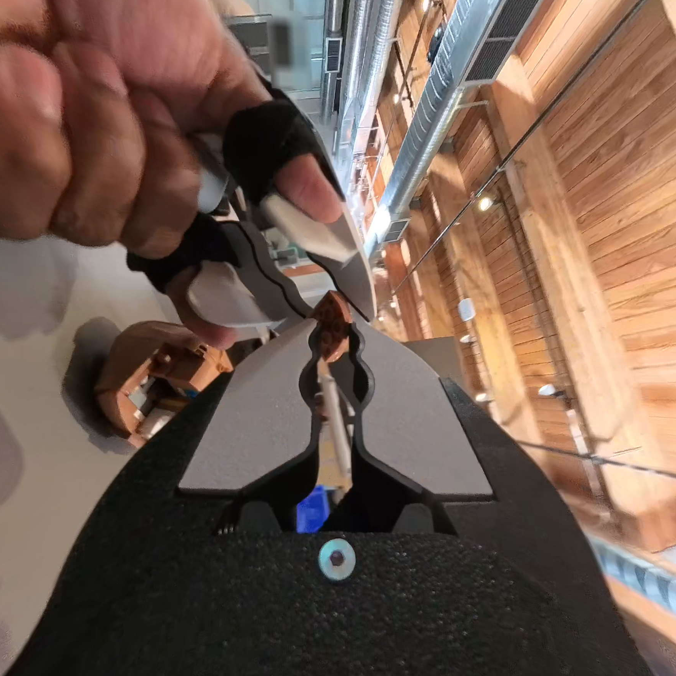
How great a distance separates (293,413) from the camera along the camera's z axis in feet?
0.265

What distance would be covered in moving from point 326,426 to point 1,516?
773 millimetres

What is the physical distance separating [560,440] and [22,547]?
4140 mm

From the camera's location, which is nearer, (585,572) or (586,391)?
(585,572)

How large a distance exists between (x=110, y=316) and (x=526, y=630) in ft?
0.750

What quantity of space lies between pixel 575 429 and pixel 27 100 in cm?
390.3

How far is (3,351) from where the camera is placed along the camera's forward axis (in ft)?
0.381

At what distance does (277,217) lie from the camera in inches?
4.11

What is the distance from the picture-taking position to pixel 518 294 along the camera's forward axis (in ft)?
11.414

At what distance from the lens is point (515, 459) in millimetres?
71

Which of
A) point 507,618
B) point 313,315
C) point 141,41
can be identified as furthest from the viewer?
point 313,315

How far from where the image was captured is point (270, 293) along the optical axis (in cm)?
15.7

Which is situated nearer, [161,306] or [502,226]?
[161,306]

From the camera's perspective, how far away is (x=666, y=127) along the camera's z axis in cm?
197.6

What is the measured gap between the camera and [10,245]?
129 millimetres

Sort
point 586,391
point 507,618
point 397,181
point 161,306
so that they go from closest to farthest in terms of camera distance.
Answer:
1. point 507,618
2. point 161,306
3. point 586,391
4. point 397,181

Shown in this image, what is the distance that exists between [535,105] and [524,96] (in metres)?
0.133

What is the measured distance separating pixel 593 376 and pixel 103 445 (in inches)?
121.28

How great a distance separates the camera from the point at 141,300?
9.18 inches

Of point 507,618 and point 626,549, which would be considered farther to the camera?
point 626,549

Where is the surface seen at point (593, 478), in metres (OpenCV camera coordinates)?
(2.369, 1.309, 2.854)

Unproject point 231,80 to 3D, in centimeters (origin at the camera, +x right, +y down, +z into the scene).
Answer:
(-3.6, -8.7, 10.7)

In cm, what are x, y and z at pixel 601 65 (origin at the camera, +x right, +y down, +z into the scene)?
(189.9, -196.5, 228.5)
